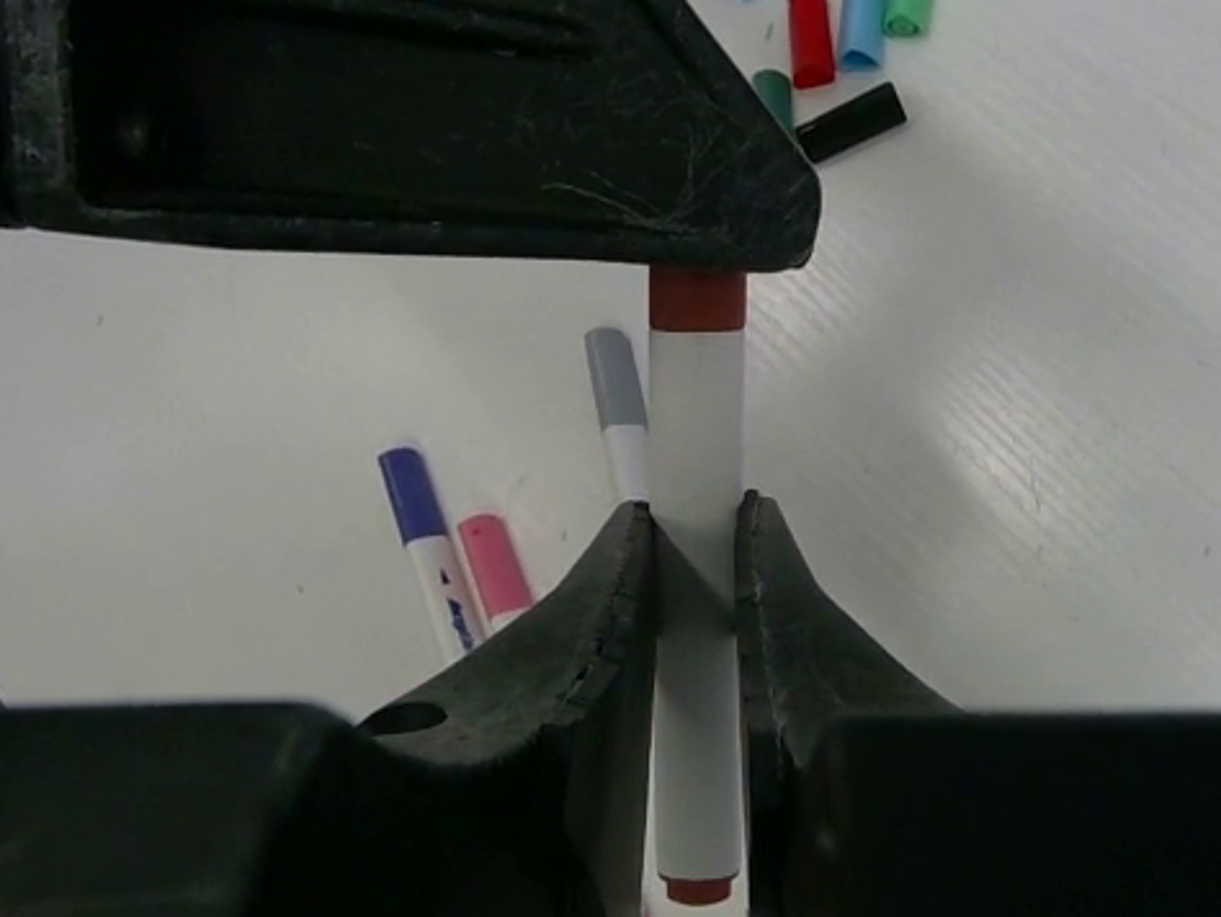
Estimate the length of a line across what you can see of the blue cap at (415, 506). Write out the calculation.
True size ≈ 2.9 cm
Edge pixels: (396, 449), (426, 537)
Apparent size = √((426 - 396)² + (537 - 449)²) = 93 px
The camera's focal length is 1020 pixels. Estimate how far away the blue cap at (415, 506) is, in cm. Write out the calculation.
Distance from the camera = focal length · true size / apparent size = 1020 · 2.9 / 93 = 31.8 cm
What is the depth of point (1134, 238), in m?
0.257
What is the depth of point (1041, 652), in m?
0.242
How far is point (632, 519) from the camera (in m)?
0.132
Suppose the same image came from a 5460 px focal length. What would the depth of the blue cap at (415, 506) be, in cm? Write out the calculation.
Distance from the camera = focal length · true size / apparent size = 5460 · 2.9 / 93 = 170.3 cm
